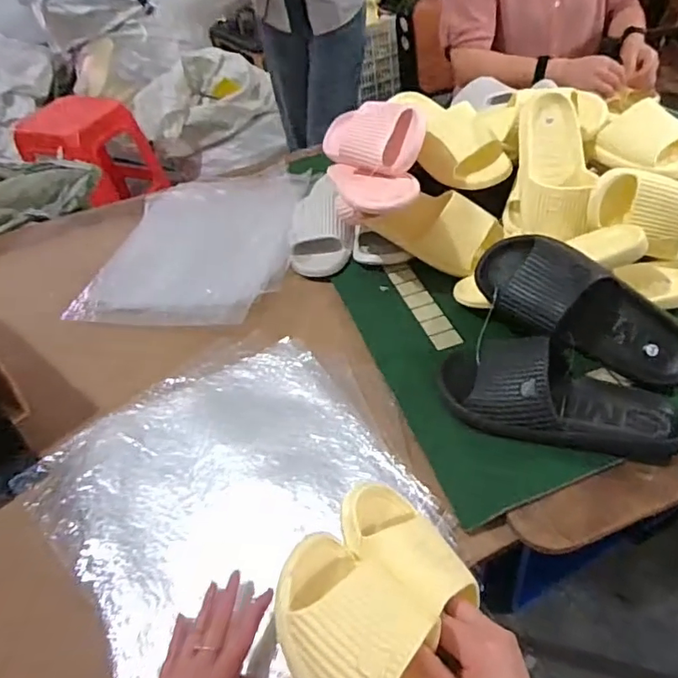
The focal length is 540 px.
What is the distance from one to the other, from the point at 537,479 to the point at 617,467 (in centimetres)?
8.9

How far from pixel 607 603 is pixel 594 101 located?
3.158ft

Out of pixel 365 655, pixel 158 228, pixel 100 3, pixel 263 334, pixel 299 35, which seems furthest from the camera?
pixel 100 3

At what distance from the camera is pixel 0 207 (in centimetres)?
118.5

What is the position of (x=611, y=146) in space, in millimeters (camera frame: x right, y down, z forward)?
(415, -292, 793)

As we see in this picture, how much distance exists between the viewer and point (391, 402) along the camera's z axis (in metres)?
0.686

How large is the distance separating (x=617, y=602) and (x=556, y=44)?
130.9 centimetres

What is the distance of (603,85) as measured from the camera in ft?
3.710

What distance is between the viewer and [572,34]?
133.6cm

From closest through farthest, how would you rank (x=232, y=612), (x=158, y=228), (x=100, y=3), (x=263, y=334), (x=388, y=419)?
(x=232, y=612) < (x=388, y=419) < (x=263, y=334) < (x=158, y=228) < (x=100, y=3)

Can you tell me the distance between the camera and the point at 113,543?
595 millimetres

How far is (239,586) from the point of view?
0.527 metres

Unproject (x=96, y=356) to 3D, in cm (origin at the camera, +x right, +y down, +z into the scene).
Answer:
(-35.3, 2.7, 83.7)

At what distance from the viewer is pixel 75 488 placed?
25.21 inches

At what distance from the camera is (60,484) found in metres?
0.651

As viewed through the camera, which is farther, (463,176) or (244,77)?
(244,77)

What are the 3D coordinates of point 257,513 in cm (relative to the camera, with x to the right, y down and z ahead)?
(-8.5, 18.8, 58.9)

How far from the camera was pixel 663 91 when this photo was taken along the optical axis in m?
1.232

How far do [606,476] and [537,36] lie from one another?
3.841 feet

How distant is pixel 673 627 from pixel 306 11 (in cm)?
184.2

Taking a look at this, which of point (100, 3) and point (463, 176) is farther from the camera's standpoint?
point (100, 3)

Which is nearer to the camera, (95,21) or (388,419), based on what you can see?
(388,419)

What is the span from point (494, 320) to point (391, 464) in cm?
22.7
